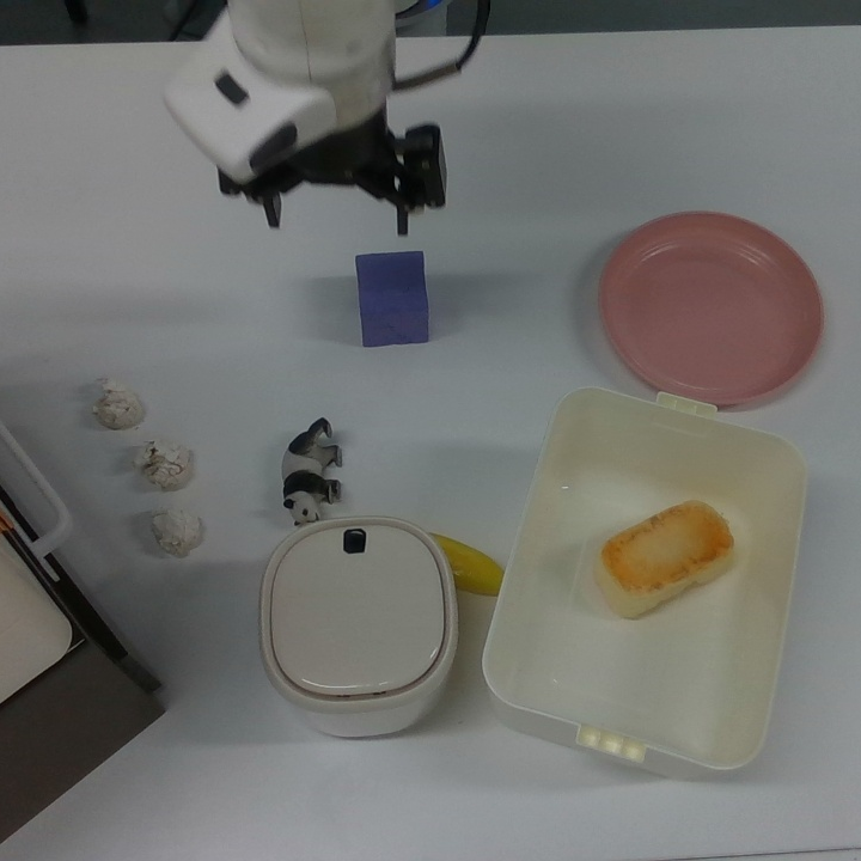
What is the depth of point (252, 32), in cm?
54.1
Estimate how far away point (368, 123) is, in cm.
62.9
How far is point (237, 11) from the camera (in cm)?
53.8
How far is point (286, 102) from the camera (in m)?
0.562
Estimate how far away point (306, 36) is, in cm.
53.1
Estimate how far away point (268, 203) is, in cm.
73.8
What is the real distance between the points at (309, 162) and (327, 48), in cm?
10.8
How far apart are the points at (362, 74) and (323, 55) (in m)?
0.031
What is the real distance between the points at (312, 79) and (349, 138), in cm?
7.1
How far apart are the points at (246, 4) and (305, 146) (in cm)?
11.9
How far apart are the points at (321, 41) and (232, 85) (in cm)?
6.1
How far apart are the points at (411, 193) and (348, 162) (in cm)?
8.6
